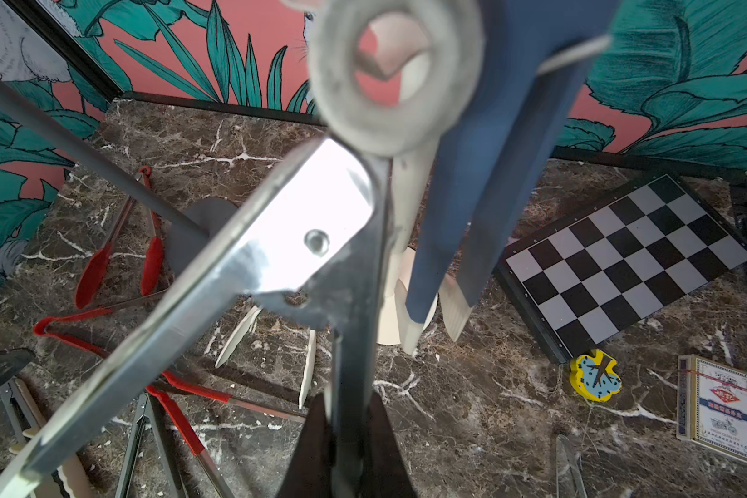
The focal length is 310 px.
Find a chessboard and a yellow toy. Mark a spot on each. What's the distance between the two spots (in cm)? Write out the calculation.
Chessboard: pixel (586, 277), depth: about 39.3 cm
Yellow toy: pixel (595, 381), depth: about 36.4 cm
Offset in the image plane: about 11.3 cm
Depth offset = 39.3 - 36.4 = 2.9 cm
Straight-line distance = sqrt(offset in the image plane^2 + depth offset^2) = sqrt(11.3^2 + 2.9^2) = 11.7 cm
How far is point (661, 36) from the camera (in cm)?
35.1
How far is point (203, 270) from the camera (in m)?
0.058
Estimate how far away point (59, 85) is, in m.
0.615
